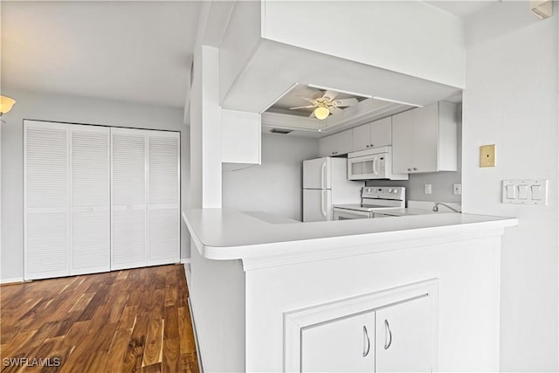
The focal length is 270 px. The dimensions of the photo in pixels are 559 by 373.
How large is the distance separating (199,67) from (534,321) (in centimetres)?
265

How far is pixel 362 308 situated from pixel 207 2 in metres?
1.92

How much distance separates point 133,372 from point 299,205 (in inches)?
132

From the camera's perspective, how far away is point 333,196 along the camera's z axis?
3.87m

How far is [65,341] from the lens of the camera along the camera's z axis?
2.12 m

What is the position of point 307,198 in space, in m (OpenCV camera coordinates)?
(0.45, 0.20, 4.40)

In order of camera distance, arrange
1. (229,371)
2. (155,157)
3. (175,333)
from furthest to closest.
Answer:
(155,157) > (175,333) > (229,371)

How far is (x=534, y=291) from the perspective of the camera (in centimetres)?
141

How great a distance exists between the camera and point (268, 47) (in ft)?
4.07

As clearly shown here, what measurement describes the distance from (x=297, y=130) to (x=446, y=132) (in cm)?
195

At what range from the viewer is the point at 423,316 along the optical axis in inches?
46.6

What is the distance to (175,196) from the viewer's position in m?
4.21

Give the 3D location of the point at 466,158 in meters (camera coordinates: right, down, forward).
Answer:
(1.21, -0.18, 1.73)

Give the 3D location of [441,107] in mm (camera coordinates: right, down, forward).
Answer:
(1547, -759, 2568)

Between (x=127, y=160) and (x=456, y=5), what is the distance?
4.09 meters

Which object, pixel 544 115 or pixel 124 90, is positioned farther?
pixel 124 90

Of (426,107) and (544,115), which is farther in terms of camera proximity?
(426,107)

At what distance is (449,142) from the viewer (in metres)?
2.64

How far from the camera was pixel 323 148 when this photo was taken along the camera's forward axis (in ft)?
15.1

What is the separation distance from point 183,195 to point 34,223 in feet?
6.14

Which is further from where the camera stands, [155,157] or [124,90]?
[155,157]

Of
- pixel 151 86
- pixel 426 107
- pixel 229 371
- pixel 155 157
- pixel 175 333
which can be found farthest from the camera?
pixel 155 157

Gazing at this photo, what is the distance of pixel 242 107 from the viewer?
6.84ft
